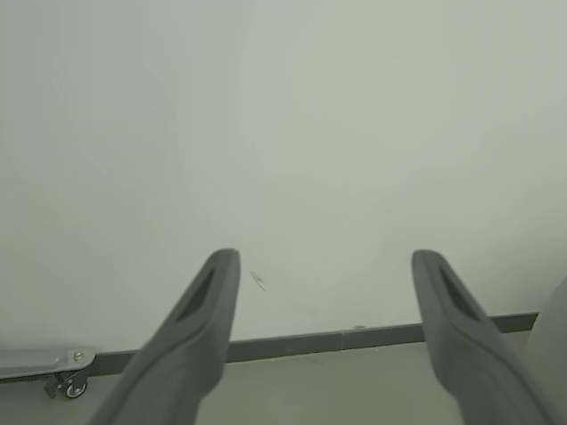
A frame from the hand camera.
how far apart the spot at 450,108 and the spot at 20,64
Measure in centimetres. approx. 64.9 centimetres
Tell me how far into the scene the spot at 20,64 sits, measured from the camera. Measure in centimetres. approx. 64.9 centimetres
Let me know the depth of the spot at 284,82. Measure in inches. approx. 26.7 inches
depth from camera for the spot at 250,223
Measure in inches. approx. 30.2 inches
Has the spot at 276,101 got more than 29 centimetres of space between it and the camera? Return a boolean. true
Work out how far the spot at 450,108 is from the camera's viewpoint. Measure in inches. approx. 27.8 inches
